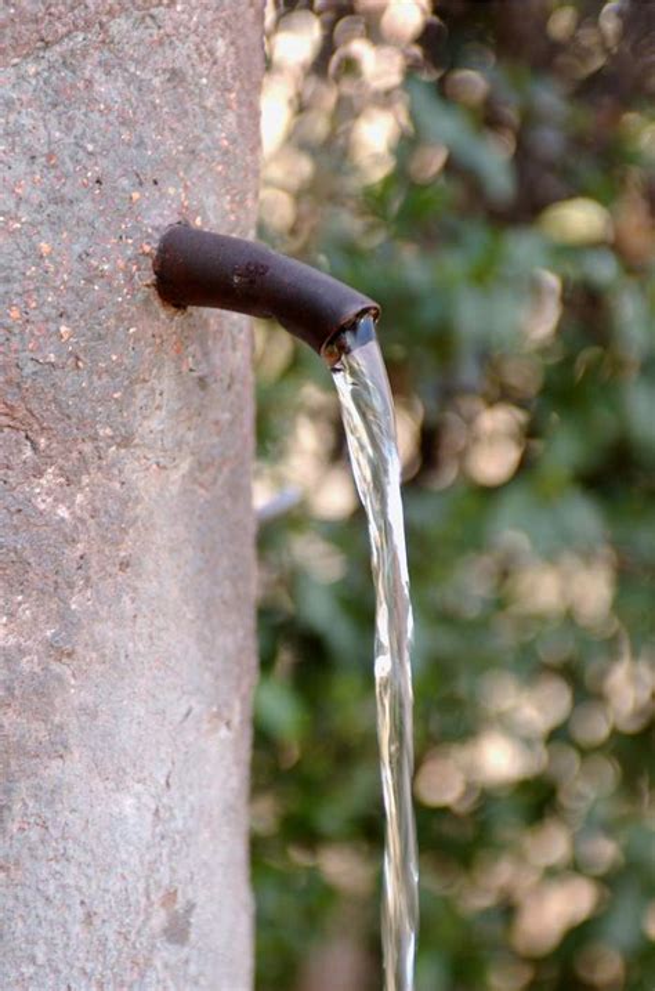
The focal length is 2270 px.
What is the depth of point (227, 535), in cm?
104.5
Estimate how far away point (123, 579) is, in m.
0.964
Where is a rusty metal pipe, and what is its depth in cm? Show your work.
Pixel: (256, 285)
Opposite edges: (156, 252), (375, 318)
Size in the image = sqrt((375 - 156)**2 + (318 - 252)**2) = 229 px
Real size ~ 9.5 cm
Depth = focal length * real size / size in the image = 2270 * 9.5 / 229 = 94.2 cm
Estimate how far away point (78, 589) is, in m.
0.946
